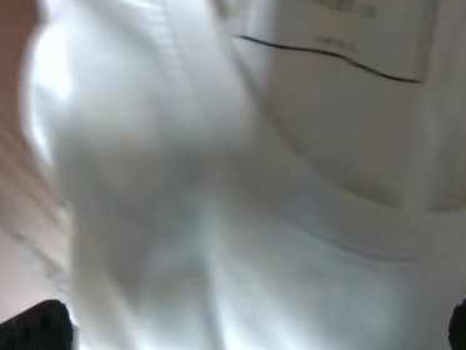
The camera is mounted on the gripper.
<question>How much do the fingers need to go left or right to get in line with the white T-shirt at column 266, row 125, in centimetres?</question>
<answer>0.2 right</answer>
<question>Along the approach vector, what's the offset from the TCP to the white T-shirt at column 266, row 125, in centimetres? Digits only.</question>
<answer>13.1</answer>
